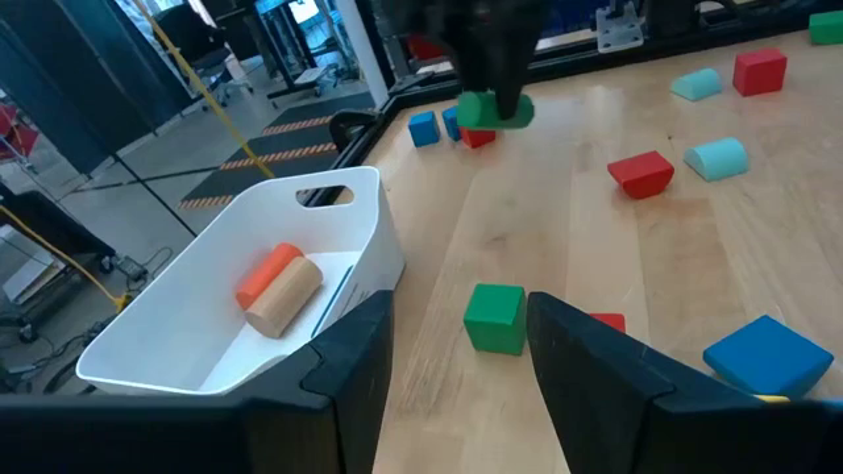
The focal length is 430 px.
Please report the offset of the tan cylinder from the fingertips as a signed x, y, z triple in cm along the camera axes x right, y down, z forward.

(-11.5, 2.3, 21.1)

